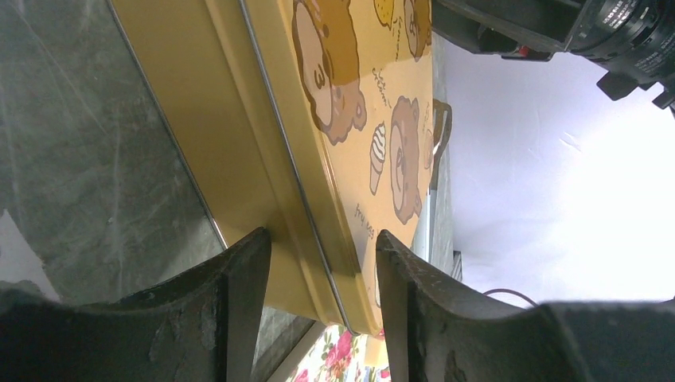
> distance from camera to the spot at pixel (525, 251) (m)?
0.692
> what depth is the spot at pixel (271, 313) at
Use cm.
20.7
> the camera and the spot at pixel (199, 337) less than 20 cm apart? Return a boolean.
True
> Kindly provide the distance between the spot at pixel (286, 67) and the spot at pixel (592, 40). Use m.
0.247
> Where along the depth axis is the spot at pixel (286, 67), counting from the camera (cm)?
10.3
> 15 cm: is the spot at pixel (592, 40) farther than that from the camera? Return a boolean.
True
